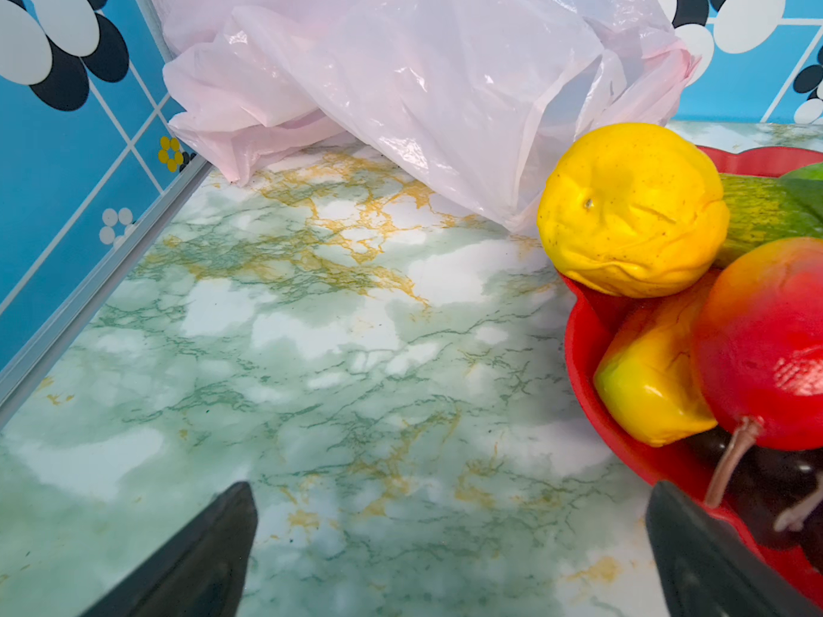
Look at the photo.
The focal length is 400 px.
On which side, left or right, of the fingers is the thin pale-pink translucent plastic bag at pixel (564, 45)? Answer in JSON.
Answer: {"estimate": "right"}
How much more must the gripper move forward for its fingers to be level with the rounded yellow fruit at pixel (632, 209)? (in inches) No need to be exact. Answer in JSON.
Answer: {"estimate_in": 3}
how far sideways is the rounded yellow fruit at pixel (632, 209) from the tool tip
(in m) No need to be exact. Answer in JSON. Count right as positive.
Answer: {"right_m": 0.07}
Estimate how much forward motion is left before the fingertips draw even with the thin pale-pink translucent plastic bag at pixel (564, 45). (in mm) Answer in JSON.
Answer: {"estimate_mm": 179}
